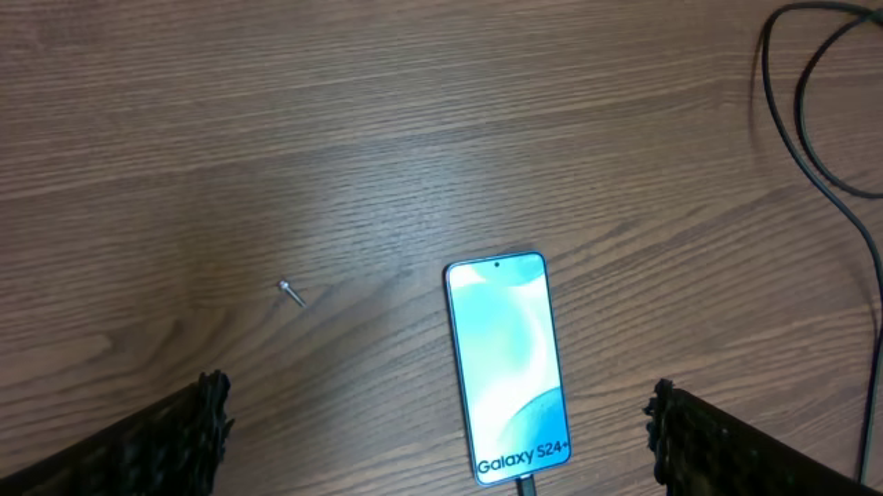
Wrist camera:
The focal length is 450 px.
**what's the forward distance to the phone at pixel (498, 284) from the fingertips along the gripper's pointing direction
(in centimeters) Answer in JSON.**
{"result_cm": 20.2}

**lateral delta fingertips to the phone at pixel (498, 284)
(in centimeters) Answer in JSON. Positive means right.**
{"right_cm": 4.0}

**Looking at the image, how far left or right of the fingertips is the small screw at pixel (283, 283)? (in centimeters) Answer in JSON. Positive means right.**
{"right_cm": -10.3}

**I need the approach-axis distance from the fingertips to the small screw at pixel (283, 283). (in centimeters) Answer in JSON.**
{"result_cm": 17.9}

